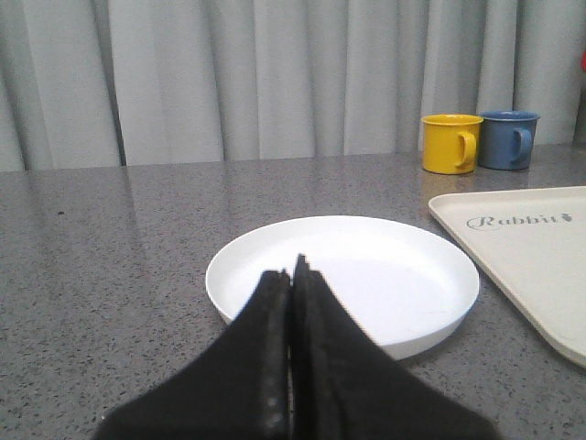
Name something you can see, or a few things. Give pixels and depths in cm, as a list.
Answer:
- plate [385,276]: 34.0 cm

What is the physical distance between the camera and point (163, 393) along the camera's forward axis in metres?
0.063

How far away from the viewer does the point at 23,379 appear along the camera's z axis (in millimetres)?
248

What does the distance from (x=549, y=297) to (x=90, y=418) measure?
281 mm

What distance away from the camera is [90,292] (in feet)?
1.106

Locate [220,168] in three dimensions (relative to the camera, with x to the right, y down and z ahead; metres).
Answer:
(-0.112, -0.048, 0.683)

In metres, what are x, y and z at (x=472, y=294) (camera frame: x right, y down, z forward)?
(0.110, 0.058, 0.276)

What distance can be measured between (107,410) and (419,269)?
9.02 inches

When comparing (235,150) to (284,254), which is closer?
(284,254)

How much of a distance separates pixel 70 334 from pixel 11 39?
55.1 cm

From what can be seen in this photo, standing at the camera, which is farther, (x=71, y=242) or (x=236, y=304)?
(x=71, y=242)

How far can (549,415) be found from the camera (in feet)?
0.681

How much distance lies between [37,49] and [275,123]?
35.1 centimetres

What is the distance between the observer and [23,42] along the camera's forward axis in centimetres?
65.1

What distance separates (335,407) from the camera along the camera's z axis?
0.065 meters

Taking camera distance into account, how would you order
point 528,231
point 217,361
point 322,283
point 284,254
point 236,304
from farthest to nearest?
point 528,231 > point 284,254 > point 236,304 > point 322,283 > point 217,361

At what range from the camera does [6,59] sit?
0.658m

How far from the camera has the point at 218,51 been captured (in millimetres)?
679
